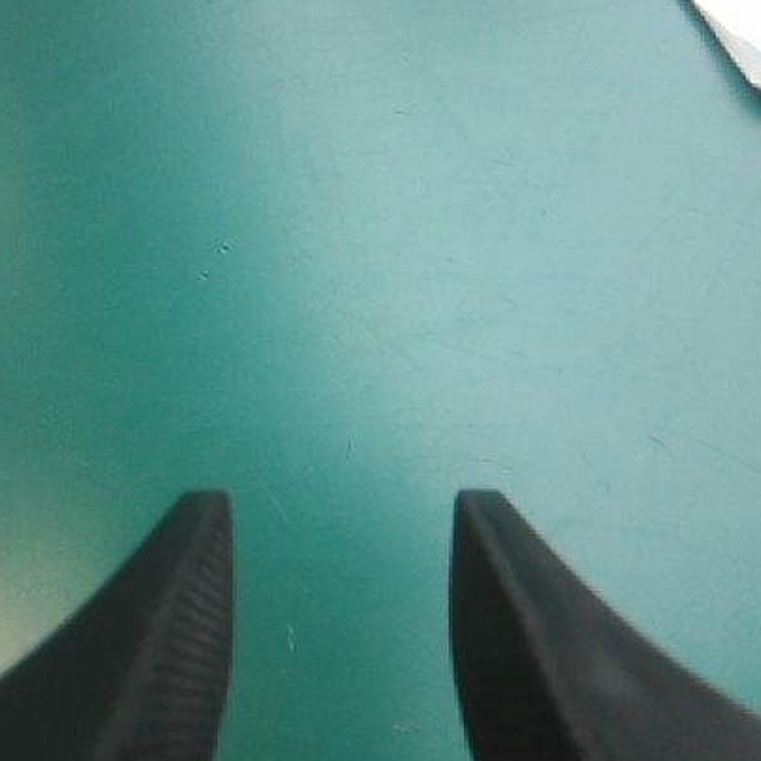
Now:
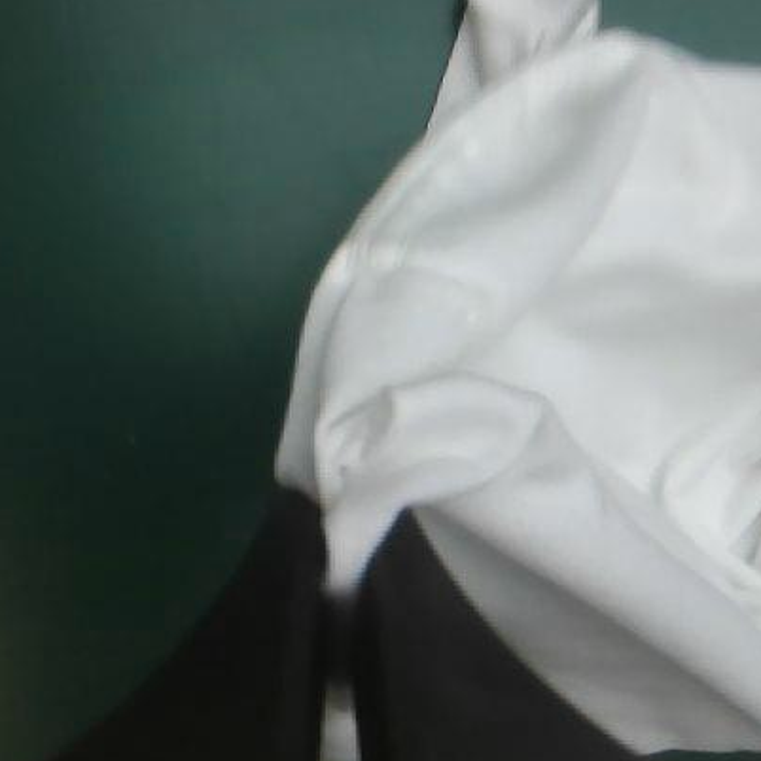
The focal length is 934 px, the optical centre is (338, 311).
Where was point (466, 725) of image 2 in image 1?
on the gripper
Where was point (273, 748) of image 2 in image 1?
on the gripper
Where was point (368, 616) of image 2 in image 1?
on the gripper
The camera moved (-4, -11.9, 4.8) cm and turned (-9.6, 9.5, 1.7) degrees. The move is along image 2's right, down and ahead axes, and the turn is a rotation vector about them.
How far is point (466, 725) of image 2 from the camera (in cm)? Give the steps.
Same point in image 1: it moves with the camera, so can't triangulate
Estimated depth ≈ 6.9 cm
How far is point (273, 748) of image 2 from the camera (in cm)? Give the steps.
Same point in image 1: it moves with the camera, so can't triangulate
Estimated depth ≈ 6.5 cm
